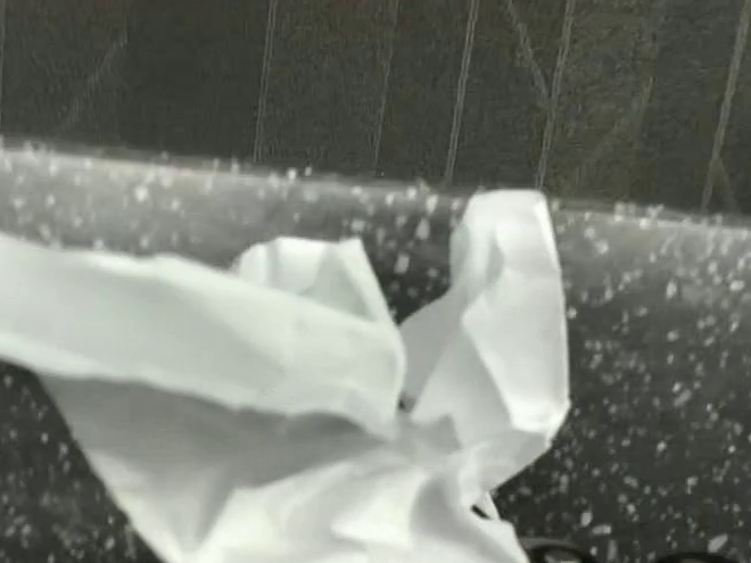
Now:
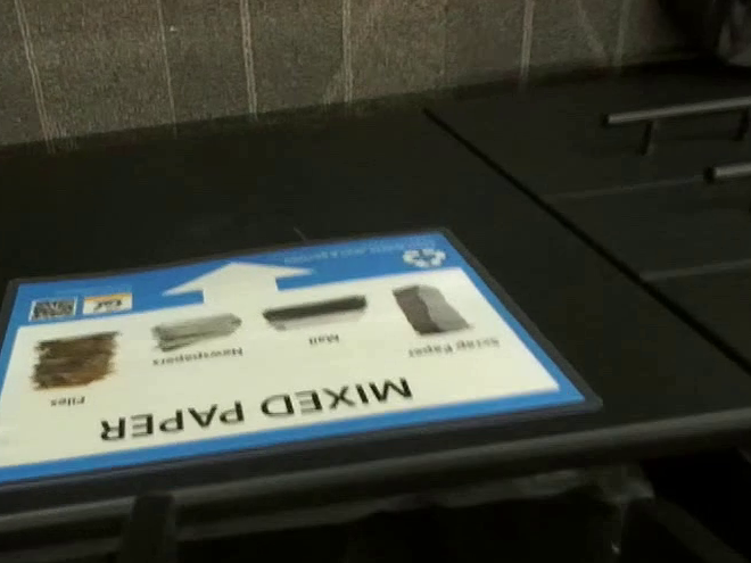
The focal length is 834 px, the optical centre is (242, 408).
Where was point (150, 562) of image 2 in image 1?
on the gripper
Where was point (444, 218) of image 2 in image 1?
hidden
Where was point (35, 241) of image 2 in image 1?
hidden
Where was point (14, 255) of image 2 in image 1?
hidden
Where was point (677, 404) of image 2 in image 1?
out of view
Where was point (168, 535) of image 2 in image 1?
on the gripper
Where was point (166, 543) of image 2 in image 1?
on the gripper
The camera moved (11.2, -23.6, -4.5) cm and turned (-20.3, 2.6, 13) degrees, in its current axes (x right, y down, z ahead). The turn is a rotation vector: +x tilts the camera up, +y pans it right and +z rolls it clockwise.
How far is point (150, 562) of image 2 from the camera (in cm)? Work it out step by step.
Same point in image 1: it moves with the camera, so can't triangulate
Depth ≈ 12.9 cm
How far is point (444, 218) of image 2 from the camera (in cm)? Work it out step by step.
Same point in image 1: hidden, so can't triangulate
Depth ≈ 57.0 cm
